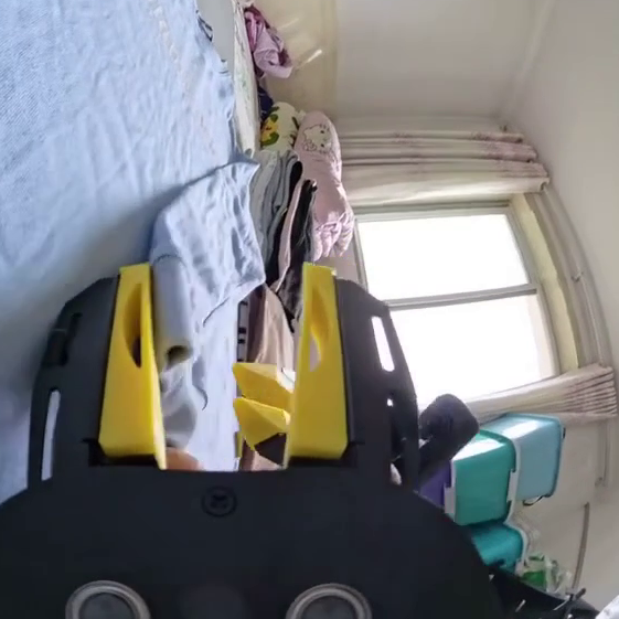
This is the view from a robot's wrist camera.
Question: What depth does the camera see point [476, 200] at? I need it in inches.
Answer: about 94.5in

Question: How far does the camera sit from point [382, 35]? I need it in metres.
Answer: about 1.666m

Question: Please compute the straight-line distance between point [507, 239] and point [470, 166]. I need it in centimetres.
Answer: about 71.7cm

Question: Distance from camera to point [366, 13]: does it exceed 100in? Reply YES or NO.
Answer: NO

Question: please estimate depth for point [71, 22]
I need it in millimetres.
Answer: about 80mm

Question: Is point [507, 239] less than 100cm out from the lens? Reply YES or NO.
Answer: NO

